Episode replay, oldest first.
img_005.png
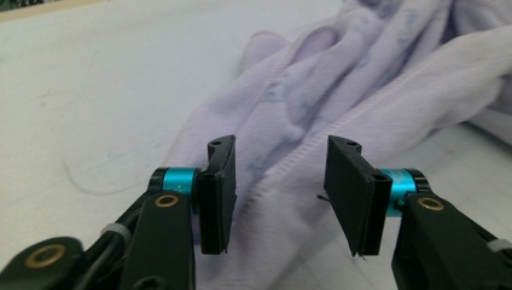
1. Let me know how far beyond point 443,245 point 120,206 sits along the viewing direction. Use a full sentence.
The additional distance from the camera to point 120,206, beyond point 443,245, is 78mm.
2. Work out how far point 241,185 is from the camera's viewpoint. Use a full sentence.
Relative to the camera, point 241,185 sits at a depth of 114mm.
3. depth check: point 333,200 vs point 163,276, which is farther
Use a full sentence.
Of point 333,200 and point 163,276, the more distant from the viewpoint is point 333,200.
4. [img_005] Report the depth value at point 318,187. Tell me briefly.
The distance between the lens and point 318,187 is 110mm.
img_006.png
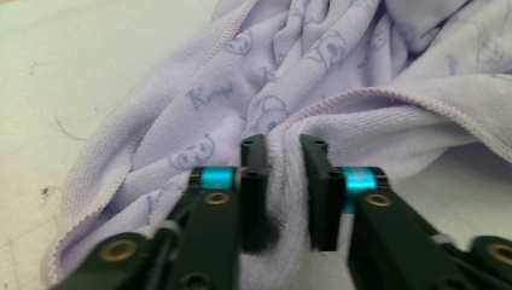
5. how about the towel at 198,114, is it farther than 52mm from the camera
Yes.
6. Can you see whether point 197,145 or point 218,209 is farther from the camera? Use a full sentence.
Of point 197,145 and point 218,209, the more remote from the camera is point 197,145.
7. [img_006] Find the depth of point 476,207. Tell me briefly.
Looking through the camera, point 476,207 is about 126mm away.
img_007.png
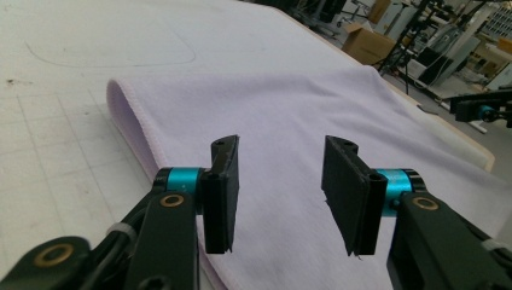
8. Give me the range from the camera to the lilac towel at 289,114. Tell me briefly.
The depth of the lilac towel at 289,114 is 258mm.
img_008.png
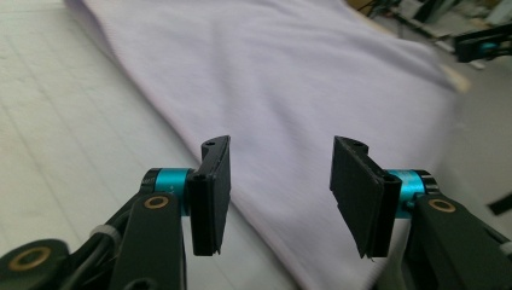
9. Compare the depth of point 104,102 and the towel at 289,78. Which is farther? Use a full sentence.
Ranking point 104,102 and the towel at 289,78 by depth, the farther comes out as the towel at 289,78.
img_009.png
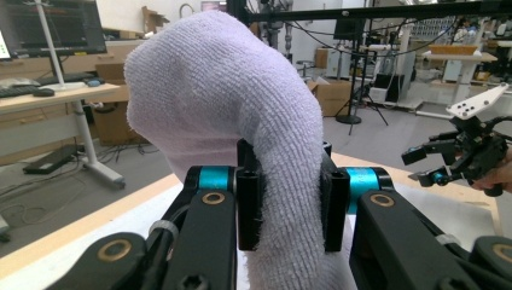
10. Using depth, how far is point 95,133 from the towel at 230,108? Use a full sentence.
In the real scene, point 95,133 and the towel at 230,108 are separated by 2589mm, point to point.
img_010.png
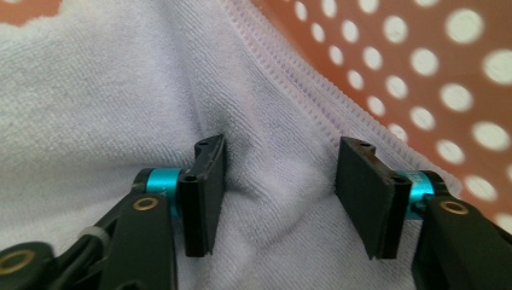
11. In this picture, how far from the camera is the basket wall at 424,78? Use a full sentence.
In camera coordinates, the basket wall at 424,78 has a depth of 95mm.
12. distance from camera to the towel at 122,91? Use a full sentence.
From where the picture was taken, the towel at 122,91 is about 102mm away.
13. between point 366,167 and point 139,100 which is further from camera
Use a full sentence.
Ranking point 366,167 and point 139,100 by depth, the farther comes out as point 139,100.
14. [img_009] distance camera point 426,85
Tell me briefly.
The estimated depth of point 426,85 from the camera is 3808mm.
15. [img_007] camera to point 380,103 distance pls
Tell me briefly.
Measured from the camera, point 380,103 is 385mm away.
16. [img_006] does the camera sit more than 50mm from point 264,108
Yes.
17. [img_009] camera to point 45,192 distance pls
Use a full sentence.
By my estimate, point 45,192 is 1610mm from the camera.
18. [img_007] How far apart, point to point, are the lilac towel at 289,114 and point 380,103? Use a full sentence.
In the real scene, the lilac towel at 289,114 and point 380,103 are separated by 201mm, point to point.
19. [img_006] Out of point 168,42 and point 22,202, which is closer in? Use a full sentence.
Measured from the camera, the closer of point 168,42 and point 22,202 is point 22,202.
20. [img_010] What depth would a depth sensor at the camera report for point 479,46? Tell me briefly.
Point 479,46 is at a depth of 75mm.
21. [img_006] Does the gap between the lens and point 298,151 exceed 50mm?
Yes.
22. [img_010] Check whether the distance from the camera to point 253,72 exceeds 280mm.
No.
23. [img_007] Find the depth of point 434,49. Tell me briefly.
The distance between the lens and point 434,49 is 2961mm.
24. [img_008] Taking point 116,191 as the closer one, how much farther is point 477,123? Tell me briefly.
With point 116,191 set to zero depth, point 477,123 sits at 1769mm.
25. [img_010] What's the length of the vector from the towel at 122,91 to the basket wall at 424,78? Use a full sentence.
The towel at 122,91 and the basket wall at 424,78 sit about 114mm from each other.
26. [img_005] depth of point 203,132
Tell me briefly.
Point 203,132 has a depth from the camera of 117mm.
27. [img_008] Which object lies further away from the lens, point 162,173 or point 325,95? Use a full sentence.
Measured from the camera, the farther of point 162,173 and point 325,95 is point 325,95.
